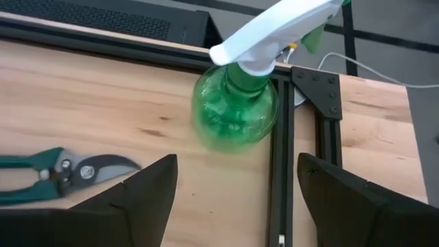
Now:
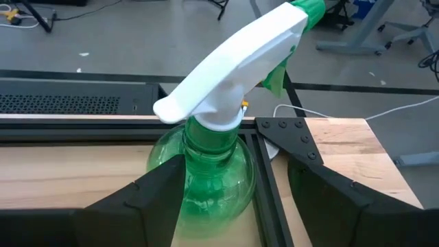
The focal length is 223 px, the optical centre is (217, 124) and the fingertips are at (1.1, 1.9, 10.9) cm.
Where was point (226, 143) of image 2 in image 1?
[257, 86]
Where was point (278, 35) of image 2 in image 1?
[319, 5]
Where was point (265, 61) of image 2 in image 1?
[304, 25]
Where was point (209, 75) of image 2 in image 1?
[254, 34]
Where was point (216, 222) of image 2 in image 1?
[238, 144]
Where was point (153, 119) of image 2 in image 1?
[202, 52]
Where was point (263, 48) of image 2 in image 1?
[304, 15]
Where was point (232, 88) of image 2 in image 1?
[271, 44]
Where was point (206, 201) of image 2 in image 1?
[233, 125]
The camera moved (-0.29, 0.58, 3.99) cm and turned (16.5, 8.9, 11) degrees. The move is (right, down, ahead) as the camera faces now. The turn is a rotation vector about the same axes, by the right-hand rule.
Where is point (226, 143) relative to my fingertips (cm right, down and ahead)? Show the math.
In image 1: (257, 86)
Lens distortion: small
With the camera's turn undone = (257, 86) rotated by (-16.5, -8.9, -11) degrees = (220, 147)
Parallax in x = 220 - 226 = -6 px, too small to triangulate
Estimated depth ~ 12.6 cm
Right of the camera = (x - centre x) * depth / focal length = (226 - 217) * 12.6 / 223 = 0.5 cm
Down from the camera = (y - centre y) * depth / focal length = (143 - 124) * 12.6 / 223 = 1.1 cm
Offset = (right, down, depth) - fingertips = (0.5, 1.1, 12.6) - (1.1, 1.9, 10.9) = (-0.6, -0.8, 1.7) cm
Would the fingertips close on that exact spot? no
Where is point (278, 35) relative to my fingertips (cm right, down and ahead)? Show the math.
In image 1: (319, 5)
Lens distortion: small
With the camera's turn undone = (319, 5) rotated by (-16.5, -8.9, -11) degrees = (257, 70)
Parallax in y = 70 - 35 = 35 px
Pixels from centre = 70 - 124 = -54 px
Depth = (focal length * move down - pixels from centre * move ahead) / parallax = (223 * 0.58 - (-54) * 3.99) / 35 = (129.34 - (-215.46)) / 35 = 344.8 / 35 = 9.9 cm
Right of the camera = (x - centre x) * depth / focal length = (278 - 217) * 9.9 / 223 = 2.7 cm
Down from the camera = (y - centre y) * depth / focal length = (35 - 124) * 9.9 / 223 = -4.0 cm
Offset = (right, down, depth) - fingertips = (2.7, -4.0, 9.9) - (1.1, 1.9, 10.9) = (1.6, -5.9, -1.0) cm
Would the fingertips close on that exact spot? no
